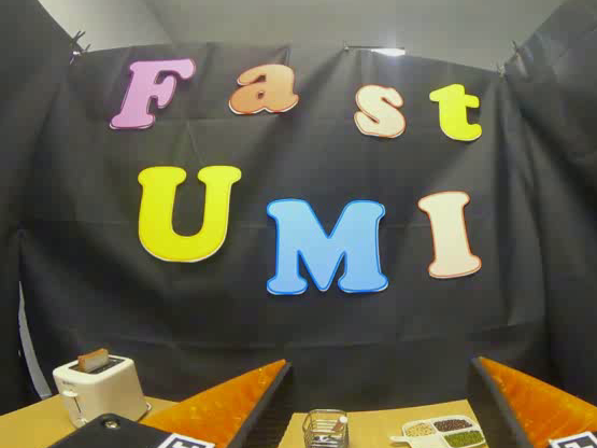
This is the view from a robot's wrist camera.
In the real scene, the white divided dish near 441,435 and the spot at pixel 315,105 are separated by 1083 mm, point to point.
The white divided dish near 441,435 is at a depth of 526 mm.
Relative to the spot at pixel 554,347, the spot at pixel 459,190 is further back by 261 mm.
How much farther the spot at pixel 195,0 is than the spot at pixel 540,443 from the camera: 1881 mm.
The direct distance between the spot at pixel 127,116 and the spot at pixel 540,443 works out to 1375 mm.
